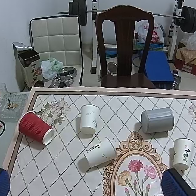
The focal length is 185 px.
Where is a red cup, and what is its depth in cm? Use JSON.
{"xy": [35, 128], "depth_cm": 53.8}
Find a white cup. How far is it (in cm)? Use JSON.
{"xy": [89, 119], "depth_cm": 56.2}
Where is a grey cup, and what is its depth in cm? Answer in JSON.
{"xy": [157, 119], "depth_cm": 52.2}
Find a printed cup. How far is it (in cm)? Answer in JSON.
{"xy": [183, 153], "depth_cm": 44.9}
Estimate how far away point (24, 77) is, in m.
1.119
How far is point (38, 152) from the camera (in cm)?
54.4
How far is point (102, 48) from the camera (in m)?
1.158
